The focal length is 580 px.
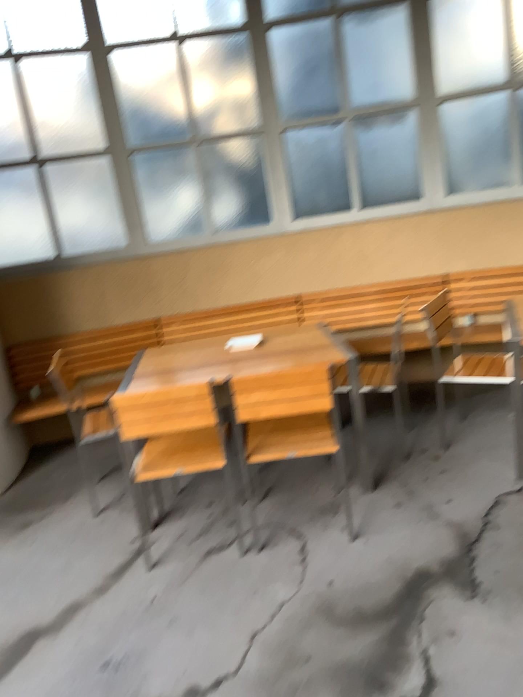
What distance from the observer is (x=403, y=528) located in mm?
2645

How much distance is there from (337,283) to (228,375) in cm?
193

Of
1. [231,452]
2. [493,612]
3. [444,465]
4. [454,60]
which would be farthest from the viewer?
[454,60]

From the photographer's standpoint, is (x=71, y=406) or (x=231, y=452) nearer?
(x=231, y=452)

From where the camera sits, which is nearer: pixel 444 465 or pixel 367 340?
pixel 444 465

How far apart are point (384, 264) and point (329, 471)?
1.75m

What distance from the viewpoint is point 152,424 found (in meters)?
2.45

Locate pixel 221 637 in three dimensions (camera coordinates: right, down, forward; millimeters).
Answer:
(-147, 1099, 2145)

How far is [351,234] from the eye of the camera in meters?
4.34

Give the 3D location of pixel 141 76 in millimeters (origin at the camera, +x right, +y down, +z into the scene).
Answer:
(-854, -1906, 4164)

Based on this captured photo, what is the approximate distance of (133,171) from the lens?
427cm

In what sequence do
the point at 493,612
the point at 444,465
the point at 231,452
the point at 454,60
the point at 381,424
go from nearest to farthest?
the point at 493,612
the point at 231,452
the point at 444,465
the point at 381,424
the point at 454,60

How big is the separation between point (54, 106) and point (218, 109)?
1.15 meters

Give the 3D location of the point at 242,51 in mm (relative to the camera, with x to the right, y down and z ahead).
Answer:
(-128, -2087, 4172)

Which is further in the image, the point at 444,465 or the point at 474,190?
the point at 474,190

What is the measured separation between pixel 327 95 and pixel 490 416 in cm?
254

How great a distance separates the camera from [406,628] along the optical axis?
2045 millimetres

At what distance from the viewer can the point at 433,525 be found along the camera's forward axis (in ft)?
8.63

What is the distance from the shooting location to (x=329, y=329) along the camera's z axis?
4.32 m

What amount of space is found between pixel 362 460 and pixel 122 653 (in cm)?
170

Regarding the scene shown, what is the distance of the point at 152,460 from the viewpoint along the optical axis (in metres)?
2.67

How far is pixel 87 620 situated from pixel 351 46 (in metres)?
3.93

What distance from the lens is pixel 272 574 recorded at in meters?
2.45
